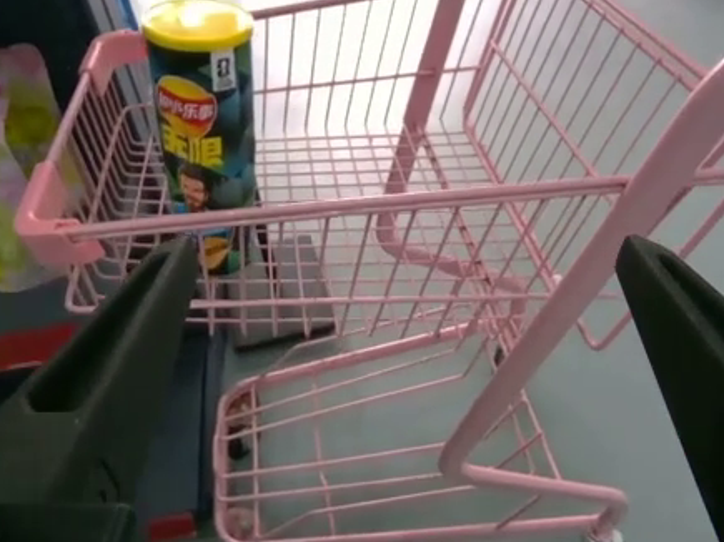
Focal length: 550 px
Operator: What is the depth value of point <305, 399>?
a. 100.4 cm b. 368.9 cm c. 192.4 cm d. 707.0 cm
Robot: a
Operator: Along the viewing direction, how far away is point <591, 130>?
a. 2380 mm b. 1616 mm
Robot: b
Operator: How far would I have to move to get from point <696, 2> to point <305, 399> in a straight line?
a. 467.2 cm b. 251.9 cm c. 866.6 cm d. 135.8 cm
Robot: b
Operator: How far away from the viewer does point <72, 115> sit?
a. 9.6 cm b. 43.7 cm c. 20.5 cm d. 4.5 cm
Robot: b
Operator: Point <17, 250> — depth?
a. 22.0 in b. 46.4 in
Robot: a
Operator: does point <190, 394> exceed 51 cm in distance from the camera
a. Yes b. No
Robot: a
